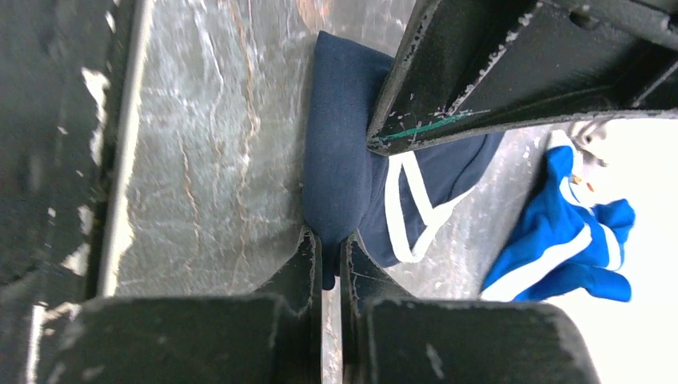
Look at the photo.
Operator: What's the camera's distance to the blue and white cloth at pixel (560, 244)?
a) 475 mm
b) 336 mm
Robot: b) 336 mm
